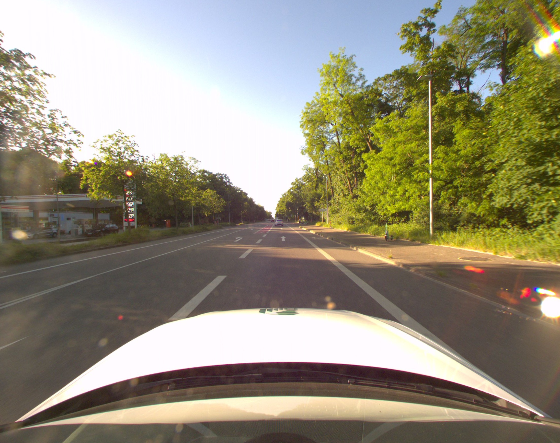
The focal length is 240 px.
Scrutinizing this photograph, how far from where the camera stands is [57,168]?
12864 mm

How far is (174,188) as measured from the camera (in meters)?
27.3

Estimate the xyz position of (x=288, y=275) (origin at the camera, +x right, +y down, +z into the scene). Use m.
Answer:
(0.23, 1.47, 6.65)

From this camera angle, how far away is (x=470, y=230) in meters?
11.3

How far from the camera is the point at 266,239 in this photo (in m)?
18.5

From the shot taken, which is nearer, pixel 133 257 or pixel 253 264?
pixel 253 264

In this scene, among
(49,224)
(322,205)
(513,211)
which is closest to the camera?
(513,211)

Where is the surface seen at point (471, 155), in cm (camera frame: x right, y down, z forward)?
(1039, -351, 1304)

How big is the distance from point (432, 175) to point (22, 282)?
16797 mm

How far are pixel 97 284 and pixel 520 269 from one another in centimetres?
1057

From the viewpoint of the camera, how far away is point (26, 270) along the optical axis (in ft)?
27.6

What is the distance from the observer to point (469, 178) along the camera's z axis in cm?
1216

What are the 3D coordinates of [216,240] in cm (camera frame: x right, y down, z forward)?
(-490, 143, 1826)

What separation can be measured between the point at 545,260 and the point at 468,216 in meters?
5.82

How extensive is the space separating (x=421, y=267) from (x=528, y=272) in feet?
7.18

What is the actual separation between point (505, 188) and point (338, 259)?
6.90 m

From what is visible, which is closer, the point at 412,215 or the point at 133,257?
the point at 133,257

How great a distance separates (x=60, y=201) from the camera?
28.5 meters

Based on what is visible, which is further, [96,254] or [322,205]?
[322,205]

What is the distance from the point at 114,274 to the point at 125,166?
14.7 meters

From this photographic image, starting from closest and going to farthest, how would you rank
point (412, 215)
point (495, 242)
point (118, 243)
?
point (495, 242)
point (412, 215)
point (118, 243)

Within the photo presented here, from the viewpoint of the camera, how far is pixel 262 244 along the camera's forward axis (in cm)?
1490

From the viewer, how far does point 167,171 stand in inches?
1160
